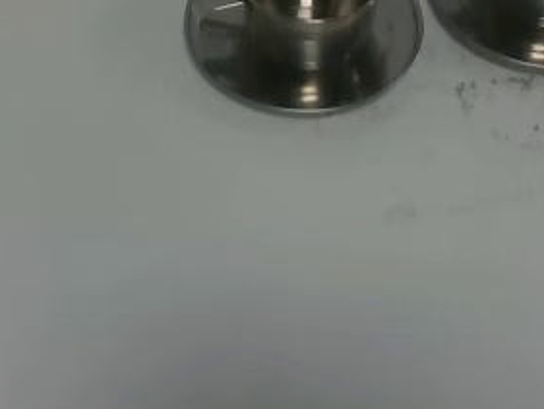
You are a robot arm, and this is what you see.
In the comparison between the surface at (219, 64) and the surface at (442, 404), the closer to the camera is the surface at (442, 404).
The image puts the surface at (258, 276) at a depth of 34.7 cm.
A string stretched from the surface at (374, 210) to the surface at (258, 276) would measure 4.3 cm.
The surface at (374, 210) is at a depth of 36.0 cm.
In this image, the depth of the surface at (293, 402) is roughly 32.5 cm.
